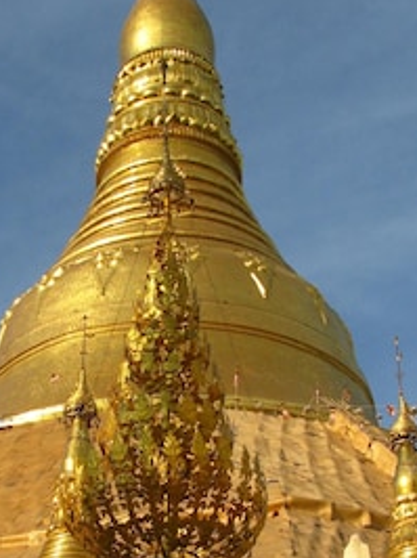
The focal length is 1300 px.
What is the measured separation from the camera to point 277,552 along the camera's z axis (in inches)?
695

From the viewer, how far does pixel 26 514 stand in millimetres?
20088

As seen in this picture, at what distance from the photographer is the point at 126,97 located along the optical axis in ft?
105

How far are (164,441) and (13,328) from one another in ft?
76.8

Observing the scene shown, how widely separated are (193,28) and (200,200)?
18.7ft

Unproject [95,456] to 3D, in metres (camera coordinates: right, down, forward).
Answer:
(-0.54, 0.84, 6.17)

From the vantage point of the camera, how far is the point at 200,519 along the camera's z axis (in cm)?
556

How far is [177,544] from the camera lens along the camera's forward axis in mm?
5569

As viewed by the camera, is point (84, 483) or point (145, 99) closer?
point (84, 483)

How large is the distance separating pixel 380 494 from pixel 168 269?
15179 mm

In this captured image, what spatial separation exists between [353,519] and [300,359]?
7.53 metres

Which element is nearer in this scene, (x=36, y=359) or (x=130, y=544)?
(x=130, y=544)

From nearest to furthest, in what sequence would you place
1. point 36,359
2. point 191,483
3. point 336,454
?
point 191,483
point 336,454
point 36,359

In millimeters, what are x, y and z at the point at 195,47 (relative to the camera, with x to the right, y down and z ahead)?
(-327, -5694, 33023)

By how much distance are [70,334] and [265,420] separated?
5.22 meters

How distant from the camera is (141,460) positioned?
217 inches

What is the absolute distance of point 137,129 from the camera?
3110 centimetres

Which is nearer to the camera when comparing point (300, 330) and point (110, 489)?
point (110, 489)

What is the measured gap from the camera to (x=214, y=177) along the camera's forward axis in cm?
3074

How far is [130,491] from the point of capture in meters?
5.56

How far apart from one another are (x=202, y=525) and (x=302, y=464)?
15.7 metres

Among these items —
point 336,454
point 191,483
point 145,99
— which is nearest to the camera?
point 191,483

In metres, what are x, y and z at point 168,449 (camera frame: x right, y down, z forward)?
(-0.17, 0.73, 5.55)
